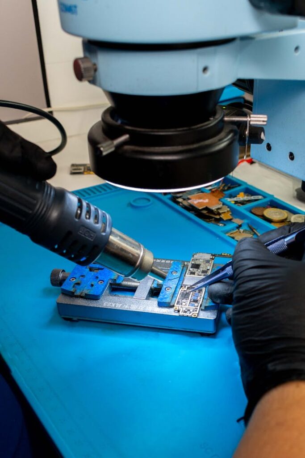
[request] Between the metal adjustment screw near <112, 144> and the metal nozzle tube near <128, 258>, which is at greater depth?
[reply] The farther one is the metal nozzle tube.
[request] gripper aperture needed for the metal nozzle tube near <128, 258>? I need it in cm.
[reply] roughly 2.7 cm
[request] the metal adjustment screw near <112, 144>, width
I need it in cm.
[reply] Approximately 0.8 cm.
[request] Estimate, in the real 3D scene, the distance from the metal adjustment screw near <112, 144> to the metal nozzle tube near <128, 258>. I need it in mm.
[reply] My estimate is 106 mm.
